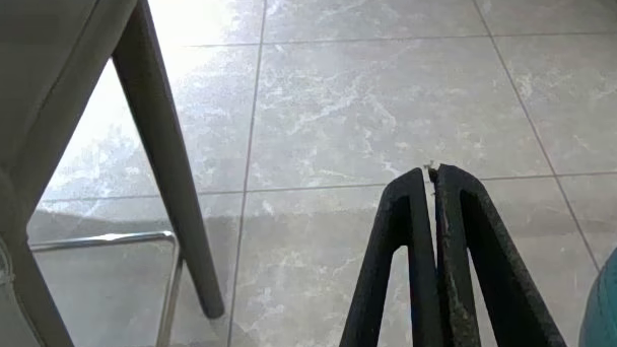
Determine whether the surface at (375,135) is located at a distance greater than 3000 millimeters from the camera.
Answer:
No.
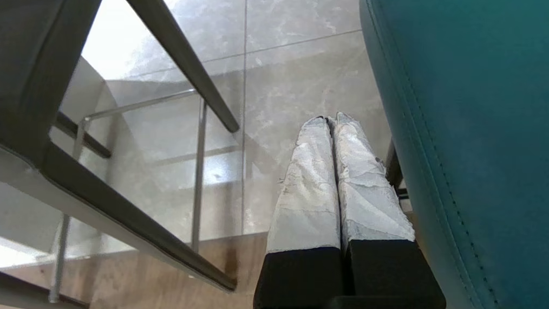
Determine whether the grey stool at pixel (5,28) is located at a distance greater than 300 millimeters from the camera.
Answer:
Yes.
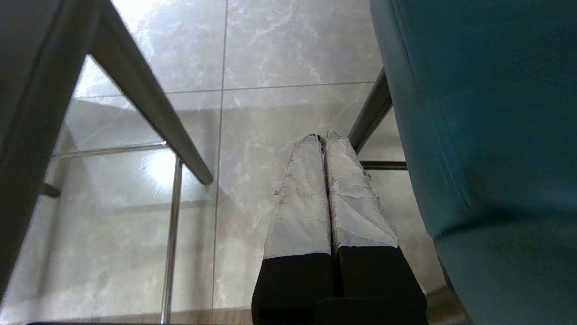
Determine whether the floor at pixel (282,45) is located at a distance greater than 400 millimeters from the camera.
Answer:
Yes.
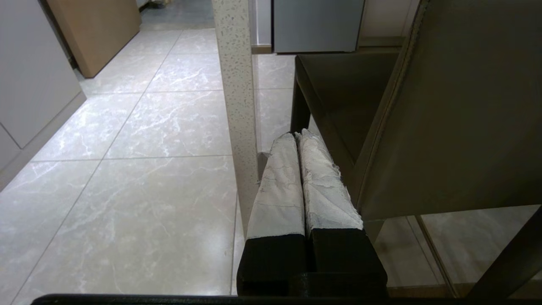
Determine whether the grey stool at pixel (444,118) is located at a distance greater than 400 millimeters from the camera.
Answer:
No.
